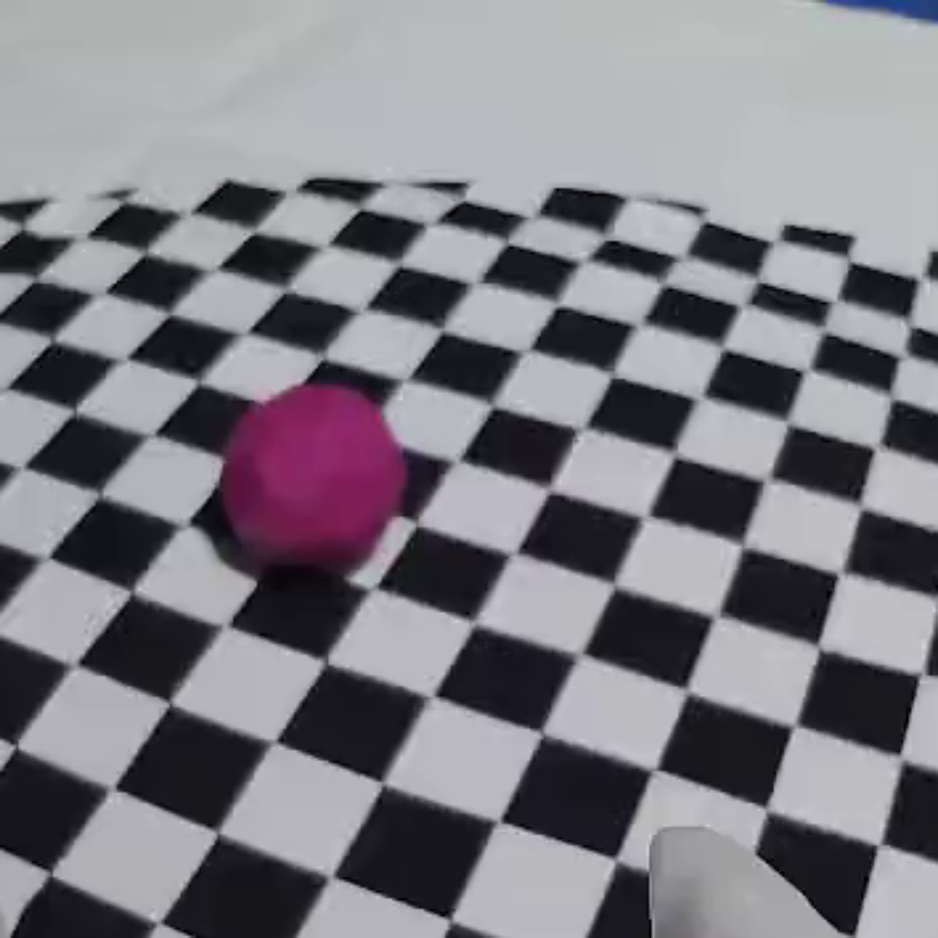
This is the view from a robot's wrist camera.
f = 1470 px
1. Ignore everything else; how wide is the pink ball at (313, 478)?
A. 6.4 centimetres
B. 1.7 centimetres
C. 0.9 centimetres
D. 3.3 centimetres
D
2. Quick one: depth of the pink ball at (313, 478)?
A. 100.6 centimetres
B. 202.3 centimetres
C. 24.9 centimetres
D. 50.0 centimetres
C
